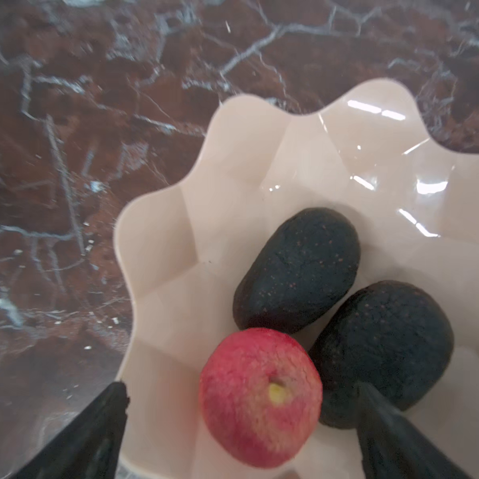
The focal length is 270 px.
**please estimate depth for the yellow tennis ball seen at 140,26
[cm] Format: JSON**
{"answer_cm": null}

**Locate a fruit bowl and estimate the distance from the camera (cm). Format: JSON**
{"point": [381, 166], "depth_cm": 18.6}

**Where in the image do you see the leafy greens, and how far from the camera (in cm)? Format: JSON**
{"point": null, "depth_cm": null}

**Find the apple. Give the pixel, then the depth in cm. Format: JSON**
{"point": [259, 396], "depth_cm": 11.5}

